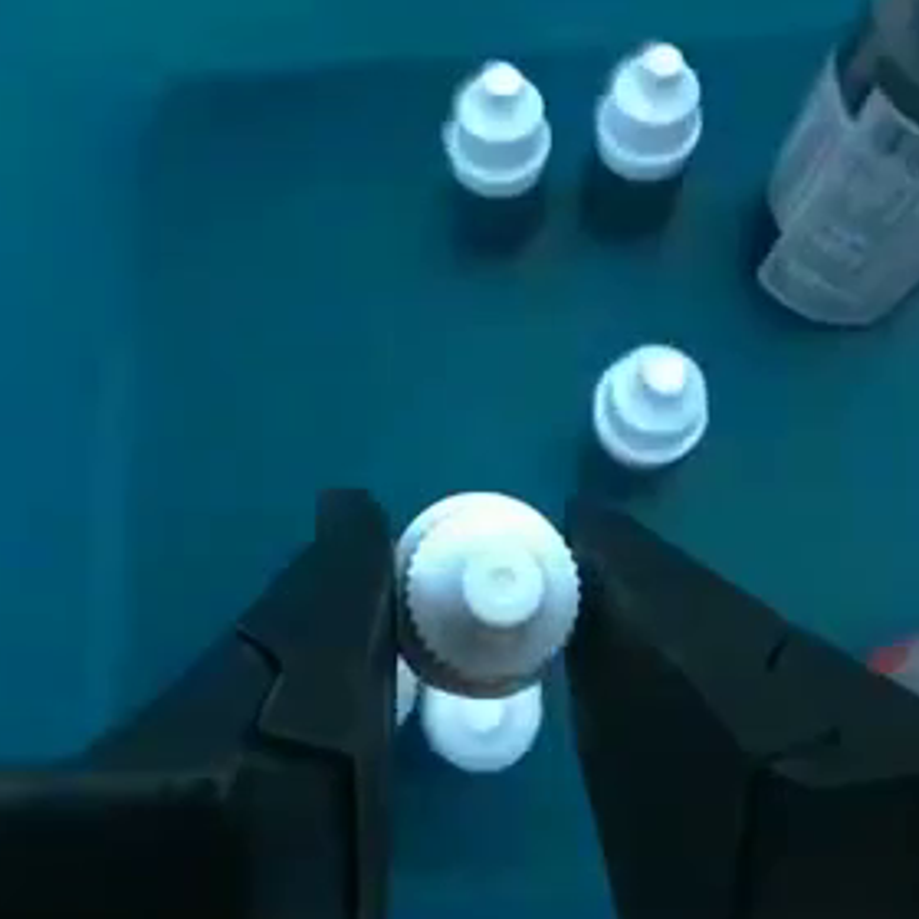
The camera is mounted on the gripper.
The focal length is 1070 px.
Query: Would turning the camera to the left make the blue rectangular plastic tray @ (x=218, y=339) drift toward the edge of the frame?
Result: no
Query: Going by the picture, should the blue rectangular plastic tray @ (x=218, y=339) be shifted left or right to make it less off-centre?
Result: right
